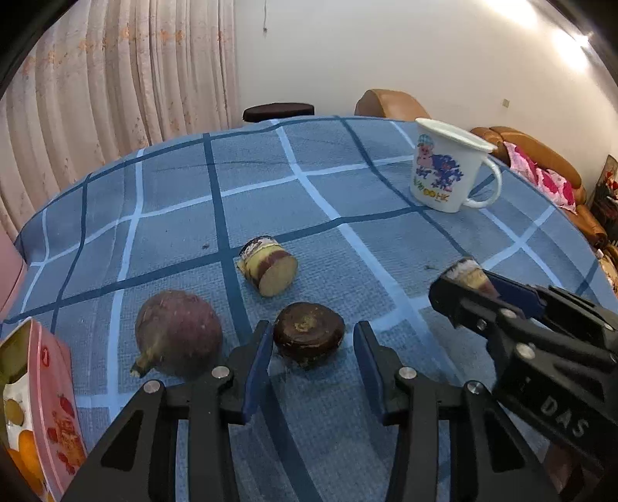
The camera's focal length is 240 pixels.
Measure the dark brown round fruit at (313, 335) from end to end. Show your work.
Actual size ≈ 3.6 cm
Opposite edges: (277, 316), (336, 348)
Apparent size = √((336 - 277)² + (348 - 316)²) = 67 px
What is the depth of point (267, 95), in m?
1.913
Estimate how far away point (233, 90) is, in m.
1.704
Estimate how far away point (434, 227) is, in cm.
22.3
